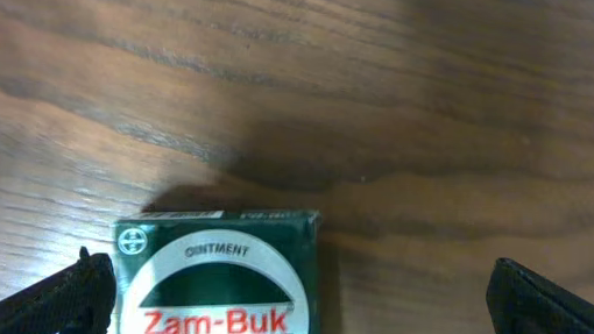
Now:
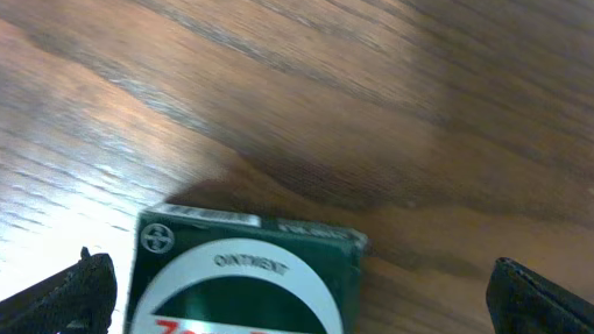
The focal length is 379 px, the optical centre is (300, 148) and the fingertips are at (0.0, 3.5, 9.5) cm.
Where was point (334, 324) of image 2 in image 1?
[298, 291]
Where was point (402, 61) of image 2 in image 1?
[333, 52]
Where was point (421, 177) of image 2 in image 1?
[367, 153]
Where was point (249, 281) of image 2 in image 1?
[217, 266]
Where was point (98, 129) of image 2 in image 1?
[71, 157]
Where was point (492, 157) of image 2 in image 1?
[429, 125]
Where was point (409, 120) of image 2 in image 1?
[347, 104]
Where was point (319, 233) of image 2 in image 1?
[276, 215]
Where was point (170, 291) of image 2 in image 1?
[151, 285]
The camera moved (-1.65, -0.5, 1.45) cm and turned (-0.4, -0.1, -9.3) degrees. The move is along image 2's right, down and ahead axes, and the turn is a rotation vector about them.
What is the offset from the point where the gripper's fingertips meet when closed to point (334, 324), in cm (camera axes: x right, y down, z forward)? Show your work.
Same point in image 1: (298, 291)
Lens distortion: small
With the camera's turn undone = (298, 291) rotated by (0.4, 0.1, 9.3) degrees = (276, 286)
Shift in x = 276 − 334 = -58 px
Pixels from centre = 276 − 300 = -24 px
Depth = (focal length × move right − pixels from centre × move ahead) / shift = (379 × (-1.65) − (-24) × 1.45) / (-58) = (-625.35 − (-34.8)) / (-58) = -590.55 / (-58) = 10.2 cm
Right of the camera = (x − centre x) × depth / focal length = (334 − 300) × 10.2 / 379 = 0.9 cm
Down from the camera = (y − centre y) × depth / focal length = (324 − 148) × 10.2 / 379 = 4.7 cm
From the fingertips = (right, down, depth) − fingertips = (0.9, 4.7, 10.2) − (0.0, 3.5, 9.5) = (0.9, 1.2, 0.7) cm
Between the fingers? maybe
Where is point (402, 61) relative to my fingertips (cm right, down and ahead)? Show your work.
Same point in image 1: (333, 52)
Lens distortion: small
With the camera's turn undone = (333, 52) rotated by (0.4, 0.1, 9.3) degrees = (349, 56)
Shift in x = 349 − 402 = -53 px
Pixels from centre = 349 − 300 = 49 px
Depth = (focal length × move right − pixels from centre × move ahead) / shift = (379 × (-1.65) − 49 × 1.45) / (-53) = (-625.35 − 71.05) / (-53) = -696.4 / (-53) = 13.1 cm
Right of the camera = (x − centre x) × depth / focal length = (402 − 300) × 13.1 / 379 = 3.5 cm
Down from the camera = (y − centre y) × depth / focal length = (61 − 148) × 13.1 / 379 = -3.0 cm
From the fingertips = (right, down, depth) − fingertips = (3.5, -3.0, 13.1) − (0.0, 3.5, 9.5) = (3.5, -6.5, 3.6) cm
Between the fingers? no
